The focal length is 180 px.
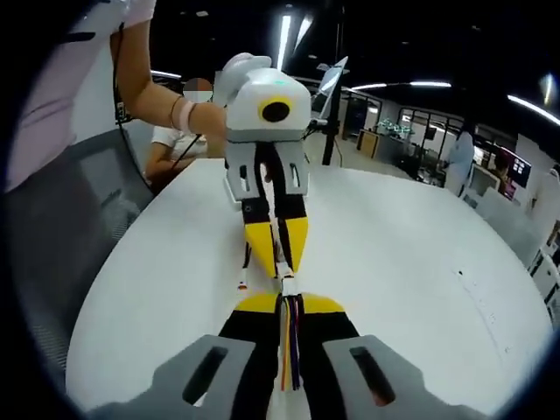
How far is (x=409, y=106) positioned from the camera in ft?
13.981

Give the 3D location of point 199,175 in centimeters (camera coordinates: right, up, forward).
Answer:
(-22.4, 9.3, 43.9)

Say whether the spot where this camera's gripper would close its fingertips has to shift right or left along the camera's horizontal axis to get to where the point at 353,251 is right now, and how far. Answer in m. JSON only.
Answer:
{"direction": "right", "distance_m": 0.092}

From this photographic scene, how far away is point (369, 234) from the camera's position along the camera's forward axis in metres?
0.306

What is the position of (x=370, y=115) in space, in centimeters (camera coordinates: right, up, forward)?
(278.1, 312.0, 498.5)

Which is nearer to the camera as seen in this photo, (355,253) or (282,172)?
(282,172)

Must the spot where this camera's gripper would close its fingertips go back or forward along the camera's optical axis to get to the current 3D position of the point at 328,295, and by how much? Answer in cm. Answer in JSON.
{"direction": "forward", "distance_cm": 6.5}

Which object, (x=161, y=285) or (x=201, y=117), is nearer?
(x=161, y=285)

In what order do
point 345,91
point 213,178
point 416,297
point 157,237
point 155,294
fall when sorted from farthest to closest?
1. point 345,91
2. point 213,178
3. point 157,237
4. point 416,297
5. point 155,294

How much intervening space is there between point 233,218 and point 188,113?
185 millimetres

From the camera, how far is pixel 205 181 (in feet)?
1.335

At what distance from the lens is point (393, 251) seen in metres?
0.268

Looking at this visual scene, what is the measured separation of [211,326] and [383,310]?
7.53 inches

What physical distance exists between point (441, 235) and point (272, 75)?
47.3 centimetres

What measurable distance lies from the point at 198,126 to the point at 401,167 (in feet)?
17.044

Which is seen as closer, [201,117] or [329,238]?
[201,117]

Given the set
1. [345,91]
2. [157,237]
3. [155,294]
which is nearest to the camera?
[155,294]

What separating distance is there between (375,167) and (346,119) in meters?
2.527

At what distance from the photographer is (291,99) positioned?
0.430 ft

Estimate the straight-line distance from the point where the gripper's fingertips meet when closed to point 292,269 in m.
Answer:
0.030

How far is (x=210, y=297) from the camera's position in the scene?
170mm

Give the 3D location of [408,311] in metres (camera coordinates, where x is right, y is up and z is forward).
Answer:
(0.155, -0.127, 0.169)

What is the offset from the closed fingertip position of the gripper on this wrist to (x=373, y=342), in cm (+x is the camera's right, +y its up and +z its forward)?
(2.2, 0.5, -7.6)

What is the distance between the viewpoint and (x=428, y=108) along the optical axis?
12.085 ft

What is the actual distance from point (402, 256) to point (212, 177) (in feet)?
1.482

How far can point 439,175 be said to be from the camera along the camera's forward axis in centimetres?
326.7

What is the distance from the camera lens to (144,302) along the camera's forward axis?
5.50 inches
